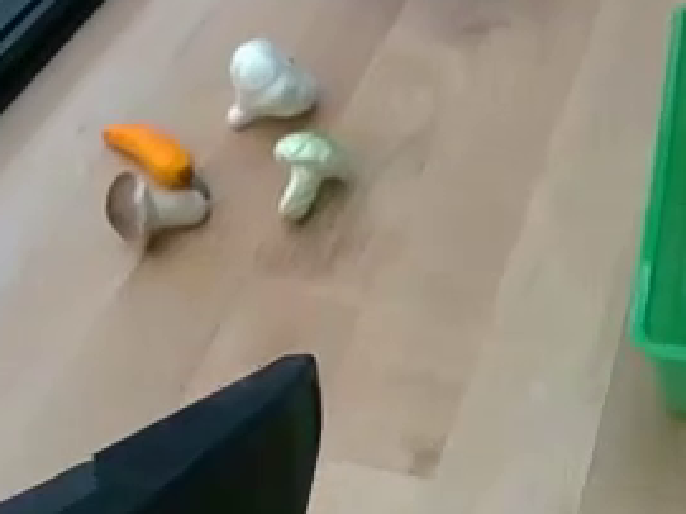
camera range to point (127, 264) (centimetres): 34.1
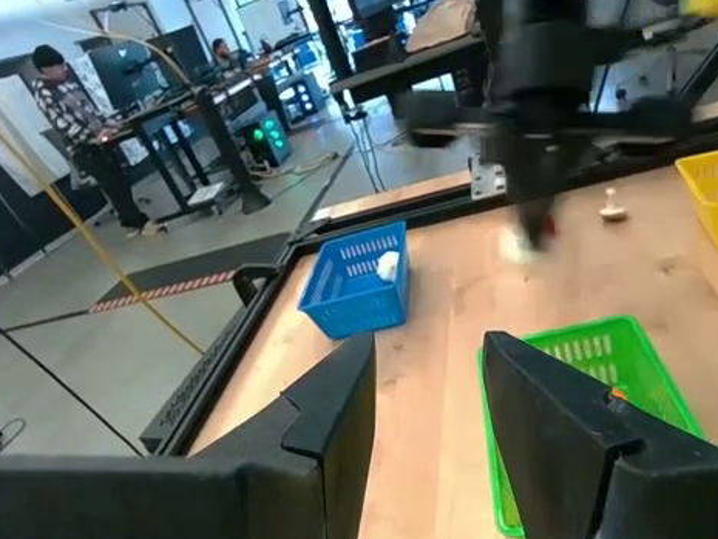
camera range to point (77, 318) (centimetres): 347.8
